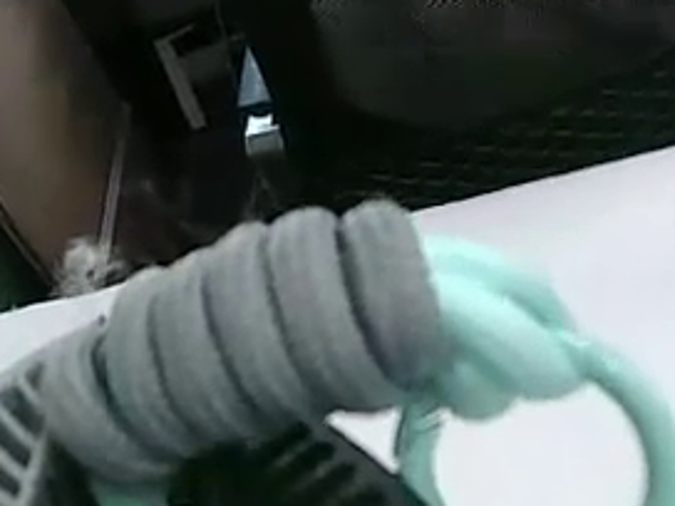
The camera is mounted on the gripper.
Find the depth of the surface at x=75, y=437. About 4.4 inches.
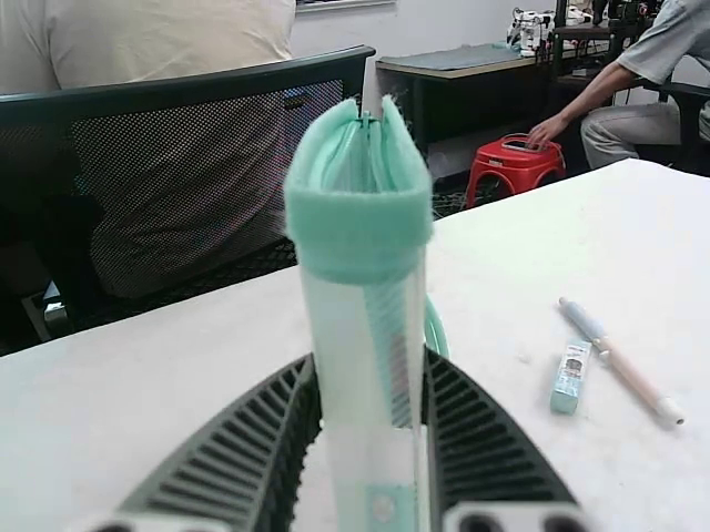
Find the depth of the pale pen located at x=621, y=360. About 13.8 inches.
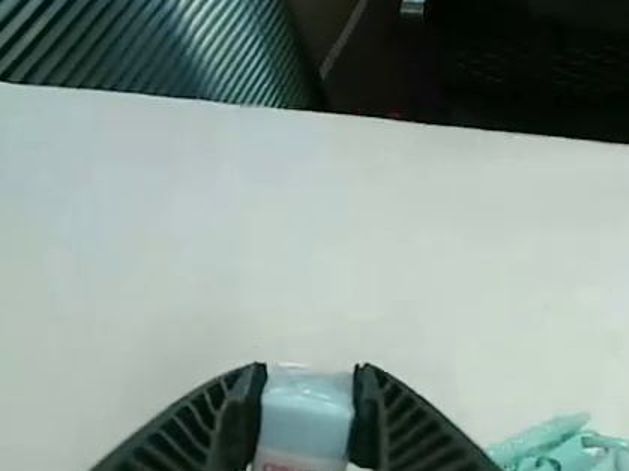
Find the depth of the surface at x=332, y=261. About 17.4 inches.
